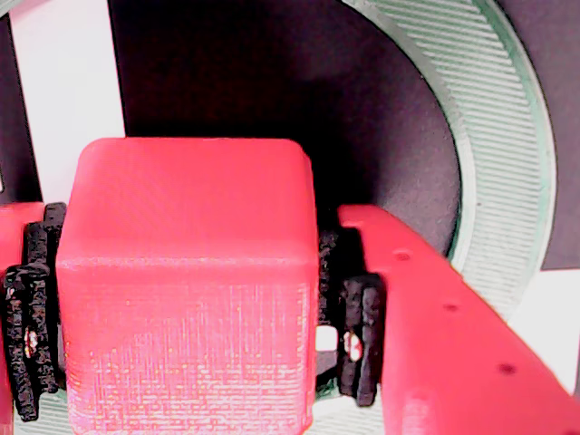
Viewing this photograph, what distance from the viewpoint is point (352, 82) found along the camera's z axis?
118mm

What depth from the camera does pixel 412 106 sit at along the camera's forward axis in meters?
0.12

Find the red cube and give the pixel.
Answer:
(187,290)

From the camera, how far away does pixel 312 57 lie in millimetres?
115

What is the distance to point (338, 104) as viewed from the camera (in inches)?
4.72

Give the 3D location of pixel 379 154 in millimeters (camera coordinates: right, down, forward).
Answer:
(14, -12, 125)

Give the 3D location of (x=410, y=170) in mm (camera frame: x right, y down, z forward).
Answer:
(21, -9, 127)

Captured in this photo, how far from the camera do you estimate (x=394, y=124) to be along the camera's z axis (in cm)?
12.2

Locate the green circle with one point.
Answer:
(507, 163)

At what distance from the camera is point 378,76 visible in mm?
118

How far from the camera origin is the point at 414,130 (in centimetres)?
12.3

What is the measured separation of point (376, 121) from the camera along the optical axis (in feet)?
0.40
